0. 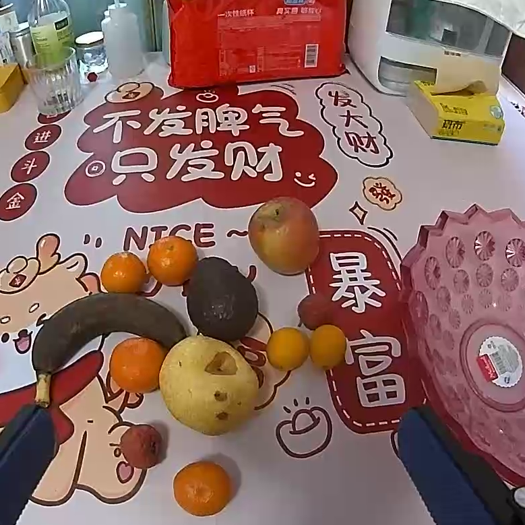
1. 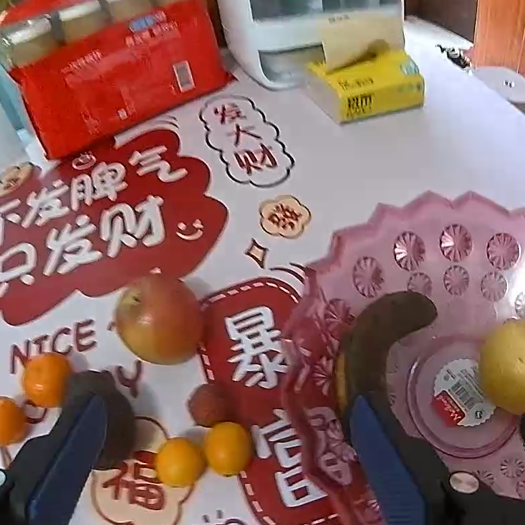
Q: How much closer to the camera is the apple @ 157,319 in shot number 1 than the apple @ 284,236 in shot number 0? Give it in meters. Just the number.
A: 0.061
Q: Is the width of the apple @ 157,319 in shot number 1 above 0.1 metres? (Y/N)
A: N.
